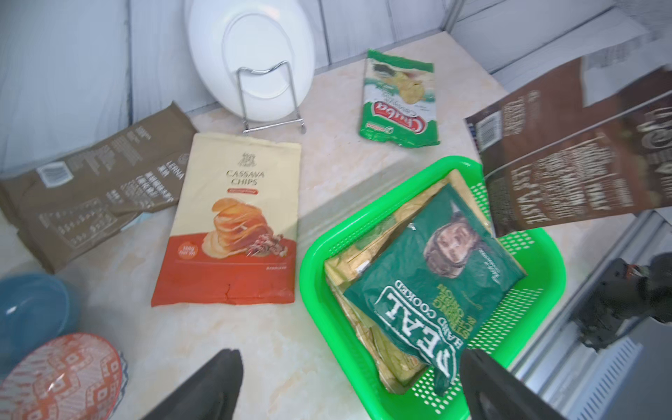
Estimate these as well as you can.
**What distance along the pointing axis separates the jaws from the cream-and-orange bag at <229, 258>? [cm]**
Around 23.7 cm forward.

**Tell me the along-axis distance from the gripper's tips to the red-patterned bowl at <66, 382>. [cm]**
That'd be 9.2 cm.

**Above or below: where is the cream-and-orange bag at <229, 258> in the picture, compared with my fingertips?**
In the picture, the cream-and-orange bag at <229, 258> is above the fingertips.

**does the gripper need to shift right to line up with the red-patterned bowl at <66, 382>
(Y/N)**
N.

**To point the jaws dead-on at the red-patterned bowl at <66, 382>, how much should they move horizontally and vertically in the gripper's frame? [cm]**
Shift 30.2 cm left and 17.3 cm down.

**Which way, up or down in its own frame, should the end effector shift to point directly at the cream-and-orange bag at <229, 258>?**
Move down.

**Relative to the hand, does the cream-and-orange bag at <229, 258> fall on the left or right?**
Left, that's it.

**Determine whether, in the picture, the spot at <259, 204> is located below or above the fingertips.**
In the picture, the spot at <259, 204> is above the fingertips.

